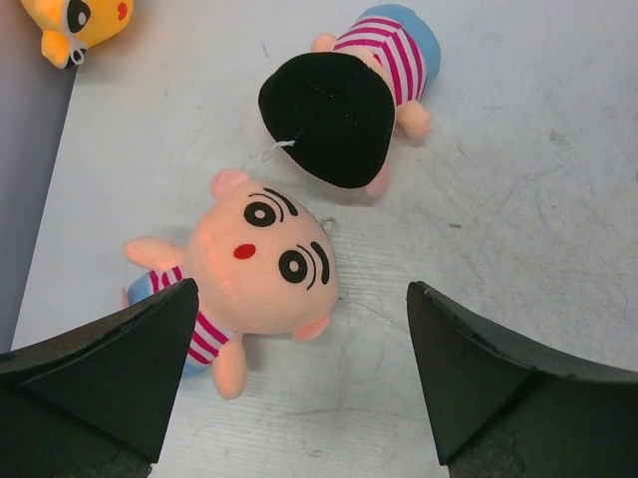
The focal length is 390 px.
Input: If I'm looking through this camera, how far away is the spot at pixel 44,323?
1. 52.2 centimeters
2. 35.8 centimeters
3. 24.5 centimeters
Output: 2. 35.8 centimeters
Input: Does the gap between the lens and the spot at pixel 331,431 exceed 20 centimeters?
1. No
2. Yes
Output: 2. Yes
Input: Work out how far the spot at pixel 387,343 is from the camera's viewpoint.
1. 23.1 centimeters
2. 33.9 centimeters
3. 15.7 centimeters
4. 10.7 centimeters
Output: 2. 33.9 centimeters
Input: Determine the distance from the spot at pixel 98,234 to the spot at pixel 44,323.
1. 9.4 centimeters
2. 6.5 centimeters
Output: 1. 9.4 centimeters
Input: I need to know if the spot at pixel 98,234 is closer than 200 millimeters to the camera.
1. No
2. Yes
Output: 1. No
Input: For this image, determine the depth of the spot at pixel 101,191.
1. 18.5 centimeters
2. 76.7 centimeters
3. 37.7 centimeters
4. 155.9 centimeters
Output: 3. 37.7 centimeters
